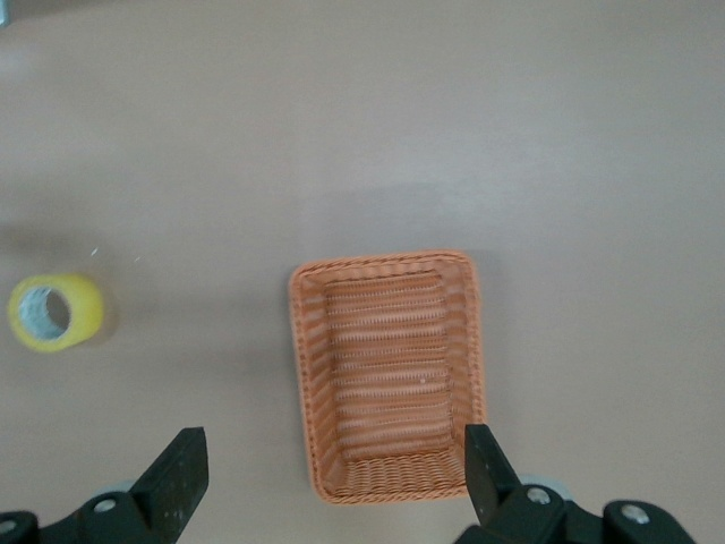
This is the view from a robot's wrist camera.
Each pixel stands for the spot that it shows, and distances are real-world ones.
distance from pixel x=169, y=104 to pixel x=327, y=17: 25.6 centimetres
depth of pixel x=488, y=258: 62.1 centimetres
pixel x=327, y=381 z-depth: 63.7 centimetres
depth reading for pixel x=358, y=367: 64.5 centimetres
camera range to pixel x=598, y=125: 59.6 centimetres
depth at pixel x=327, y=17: 60.0 centimetres
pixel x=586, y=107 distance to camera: 59.4 centimetres
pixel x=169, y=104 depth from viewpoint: 62.3 centimetres
